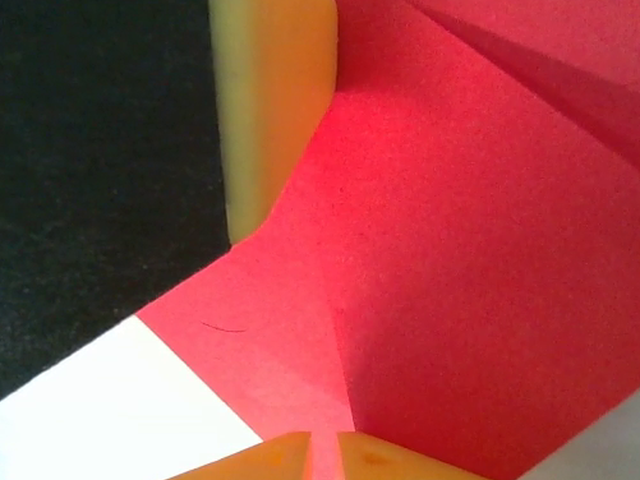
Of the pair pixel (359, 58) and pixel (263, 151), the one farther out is pixel (359, 58).
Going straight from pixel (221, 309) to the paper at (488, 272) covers 63 millimetres.
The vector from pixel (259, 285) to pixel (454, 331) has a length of 42 millimetres.
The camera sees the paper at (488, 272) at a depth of 77 millimetres.
